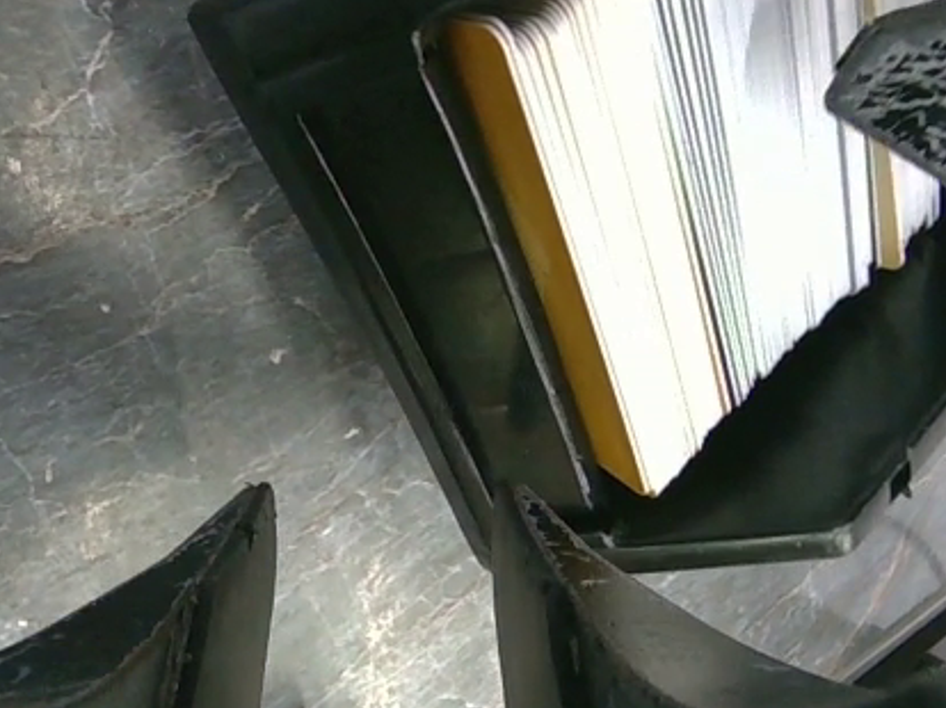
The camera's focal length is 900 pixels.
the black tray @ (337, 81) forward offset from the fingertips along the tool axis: 21 millimeters.
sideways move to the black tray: 5 millimeters left.
